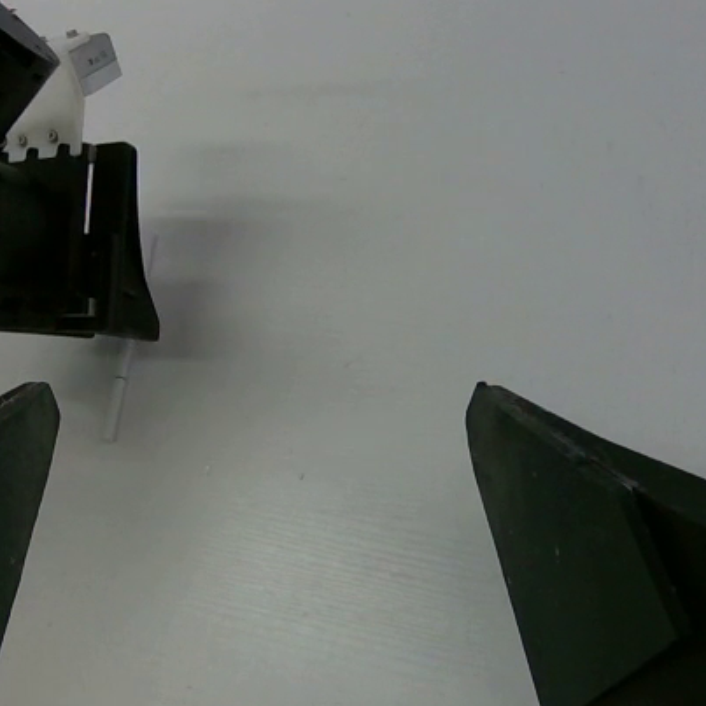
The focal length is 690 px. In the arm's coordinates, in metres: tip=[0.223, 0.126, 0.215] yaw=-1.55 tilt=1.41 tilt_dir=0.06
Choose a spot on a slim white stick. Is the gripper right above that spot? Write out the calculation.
Slim white stick: pixel (112, 419)
Where the gripper would land: (364, 579)
Offset right in the image ~ -0.141 m
Offset up in the image ~ 0.094 m
Image right, in the arm's axes = (cos(yaw), sin(yaw)) = (cos(-1.55), sin(-1.55)) = (0.021, -1.000)
Image up, in the arm's axes = (-sin(yaw), cos(yaw)) = (1.000, 0.021)
Move = offset right * image right + offset up * image up = -0.141 * (0.021, -1.000) + 0.094 * (1.000, 0.021) = (0.091, 0.143) m
New position = tip + move = (0.223, 0.126) + (0.091, 0.143) = (0.314, 0.269) m
Distance to move = sqrt(0.091**2 + 0.143**2) = 0.169 m
Lined up (within 0.02 m)? 0.169 >= 0.02, so no
